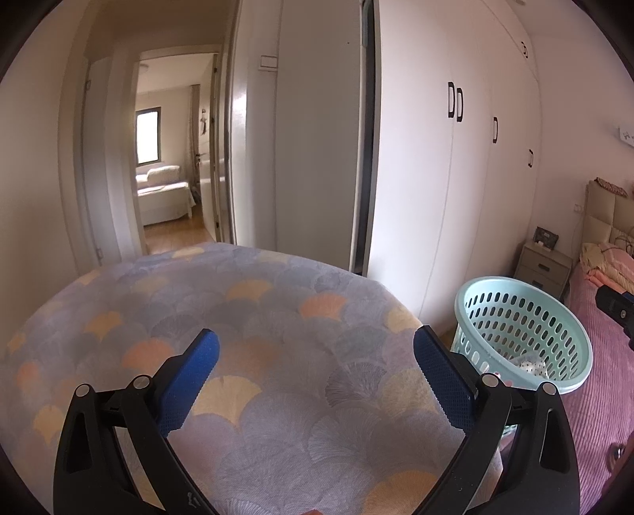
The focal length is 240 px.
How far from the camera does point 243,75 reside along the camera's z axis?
70.6cm

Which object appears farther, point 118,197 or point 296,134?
point 118,197

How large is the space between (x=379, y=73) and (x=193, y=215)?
11.382 ft

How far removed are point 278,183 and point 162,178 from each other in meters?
3.609

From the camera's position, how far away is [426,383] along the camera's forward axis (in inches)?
6.67

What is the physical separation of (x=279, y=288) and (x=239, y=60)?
0.929 meters

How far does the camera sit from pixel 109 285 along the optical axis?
257 millimetres

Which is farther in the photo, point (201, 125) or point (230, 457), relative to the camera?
point (201, 125)

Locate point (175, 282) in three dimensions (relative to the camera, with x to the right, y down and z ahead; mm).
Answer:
(-185, 26, 281)

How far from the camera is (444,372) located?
75mm

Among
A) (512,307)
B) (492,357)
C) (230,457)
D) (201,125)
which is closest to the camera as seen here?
(230,457)

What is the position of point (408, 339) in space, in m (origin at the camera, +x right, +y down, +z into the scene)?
(0.089, 0.075, 0.218)

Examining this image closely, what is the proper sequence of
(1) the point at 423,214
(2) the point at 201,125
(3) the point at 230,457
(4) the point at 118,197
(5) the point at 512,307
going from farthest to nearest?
1. (2) the point at 201,125
2. (4) the point at 118,197
3. (1) the point at 423,214
4. (5) the point at 512,307
5. (3) the point at 230,457

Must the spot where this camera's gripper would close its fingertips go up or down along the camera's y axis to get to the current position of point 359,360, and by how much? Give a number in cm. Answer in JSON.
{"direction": "down", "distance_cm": 4.9}

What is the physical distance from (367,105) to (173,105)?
185.31 inches

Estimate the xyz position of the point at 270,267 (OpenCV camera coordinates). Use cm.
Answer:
(-6.3, 0.7, 32.9)

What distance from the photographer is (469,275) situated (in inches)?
41.18

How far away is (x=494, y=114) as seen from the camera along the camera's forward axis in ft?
2.306

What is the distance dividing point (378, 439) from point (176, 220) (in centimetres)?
367.2

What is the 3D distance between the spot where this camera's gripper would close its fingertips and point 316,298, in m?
0.144

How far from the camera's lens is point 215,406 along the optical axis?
146mm

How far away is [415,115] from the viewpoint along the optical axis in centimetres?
48.5

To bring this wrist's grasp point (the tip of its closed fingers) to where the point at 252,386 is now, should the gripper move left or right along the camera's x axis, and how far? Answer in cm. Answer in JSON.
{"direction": "left", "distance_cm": 4.9}

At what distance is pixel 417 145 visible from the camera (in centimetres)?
52.6

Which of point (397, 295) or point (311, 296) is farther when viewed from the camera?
point (397, 295)

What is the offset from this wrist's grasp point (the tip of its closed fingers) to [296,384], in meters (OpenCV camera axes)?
(-0.015, 0.060, 0.042)

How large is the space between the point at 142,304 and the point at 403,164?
1.898 feet
